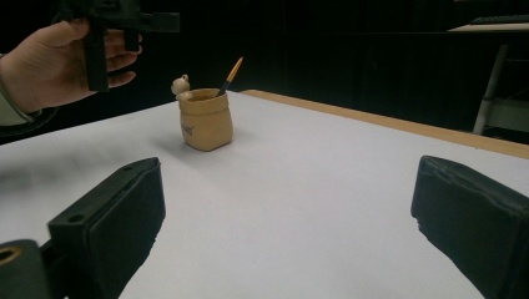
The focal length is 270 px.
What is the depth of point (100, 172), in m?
0.37
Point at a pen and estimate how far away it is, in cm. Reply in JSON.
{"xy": [222, 90], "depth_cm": 41.0}
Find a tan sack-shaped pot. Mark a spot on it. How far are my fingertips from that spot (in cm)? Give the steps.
Where the fingertips would meet: at (285, 165), depth ≈ 11.2 cm
Tan sack-shaped pot: at (206, 125), depth ≈ 38.8 cm
Forward = object depth − fingertip depth = 38.8 − 11.2 = 27.6 cm
Right of the fingertips ≈ -9.1 cm
Down from the fingertips ≈ -4.1 cm
Total distance = √(forward² + right² + down²) = √(27.6² + (-9.1)² + (-4.1)²) = 29.3 cm
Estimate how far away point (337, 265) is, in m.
0.21
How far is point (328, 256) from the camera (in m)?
0.22
